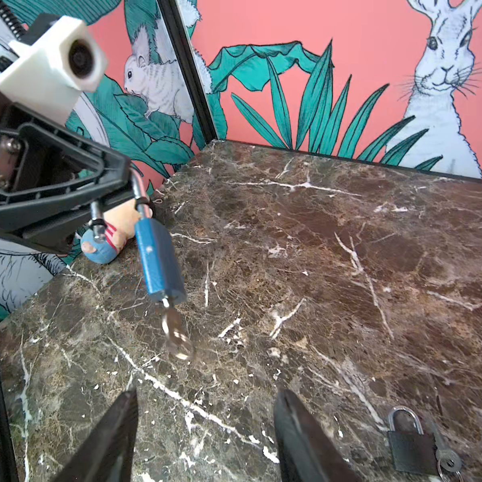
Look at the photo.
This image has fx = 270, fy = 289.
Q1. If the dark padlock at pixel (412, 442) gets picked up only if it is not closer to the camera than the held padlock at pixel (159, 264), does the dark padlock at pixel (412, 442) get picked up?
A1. yes

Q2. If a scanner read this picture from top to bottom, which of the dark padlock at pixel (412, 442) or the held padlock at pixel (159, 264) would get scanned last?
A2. the dark padlock

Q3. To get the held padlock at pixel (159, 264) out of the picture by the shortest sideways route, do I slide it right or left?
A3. left

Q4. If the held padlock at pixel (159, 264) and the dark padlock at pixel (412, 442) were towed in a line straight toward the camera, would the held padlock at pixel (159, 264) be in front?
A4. yes

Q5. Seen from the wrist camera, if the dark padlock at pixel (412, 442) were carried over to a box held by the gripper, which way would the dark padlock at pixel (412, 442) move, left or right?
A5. left

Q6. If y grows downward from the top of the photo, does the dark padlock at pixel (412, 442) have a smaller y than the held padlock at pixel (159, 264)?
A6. no

